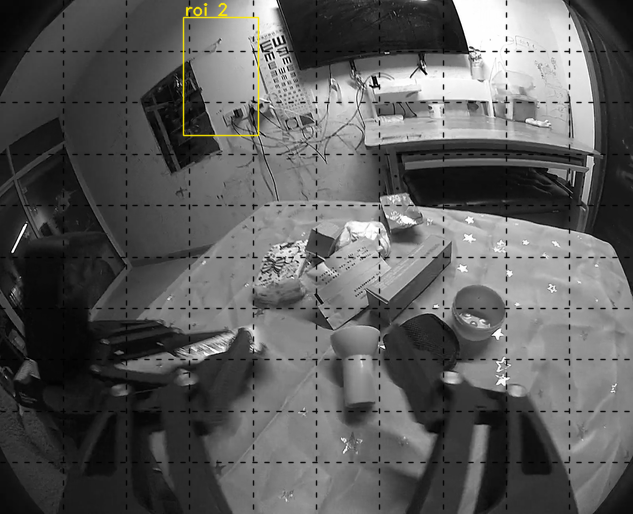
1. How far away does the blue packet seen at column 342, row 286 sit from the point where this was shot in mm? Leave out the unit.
190
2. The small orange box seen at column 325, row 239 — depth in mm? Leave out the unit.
221
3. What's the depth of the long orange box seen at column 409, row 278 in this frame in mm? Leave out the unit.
171
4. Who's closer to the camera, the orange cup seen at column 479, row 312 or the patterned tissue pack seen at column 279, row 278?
orange cup
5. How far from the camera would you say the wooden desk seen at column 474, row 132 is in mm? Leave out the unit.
644
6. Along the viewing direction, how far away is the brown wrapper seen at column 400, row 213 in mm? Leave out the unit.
254
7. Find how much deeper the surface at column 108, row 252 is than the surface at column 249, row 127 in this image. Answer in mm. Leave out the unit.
953
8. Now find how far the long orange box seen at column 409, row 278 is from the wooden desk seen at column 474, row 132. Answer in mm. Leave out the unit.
862
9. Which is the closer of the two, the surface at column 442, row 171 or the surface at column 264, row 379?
surface at column 264, row 379
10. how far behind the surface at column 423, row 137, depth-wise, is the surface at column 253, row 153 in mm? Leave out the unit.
770
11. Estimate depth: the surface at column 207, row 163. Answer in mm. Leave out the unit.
1524
